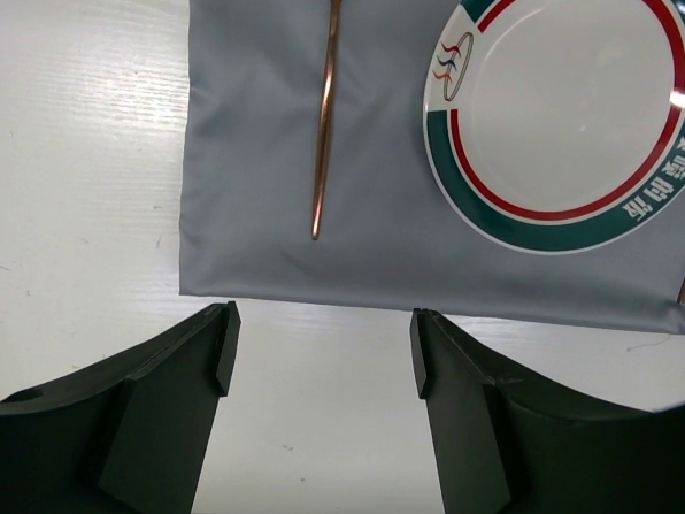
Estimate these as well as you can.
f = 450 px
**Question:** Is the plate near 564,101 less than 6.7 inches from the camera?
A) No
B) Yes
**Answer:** A) No

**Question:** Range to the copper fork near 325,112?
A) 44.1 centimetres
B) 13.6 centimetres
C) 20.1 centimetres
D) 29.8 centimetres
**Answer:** D) 29.8 centimetres

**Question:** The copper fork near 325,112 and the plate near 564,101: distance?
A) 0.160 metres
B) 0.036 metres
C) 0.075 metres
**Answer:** A) 0.160 metres

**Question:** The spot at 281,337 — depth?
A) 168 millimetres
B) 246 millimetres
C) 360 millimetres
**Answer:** C) 360 millimetres

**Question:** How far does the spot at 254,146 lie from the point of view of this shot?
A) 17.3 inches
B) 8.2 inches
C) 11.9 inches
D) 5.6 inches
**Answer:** C) 11.9 inches

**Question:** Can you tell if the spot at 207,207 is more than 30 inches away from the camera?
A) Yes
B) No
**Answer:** B) No

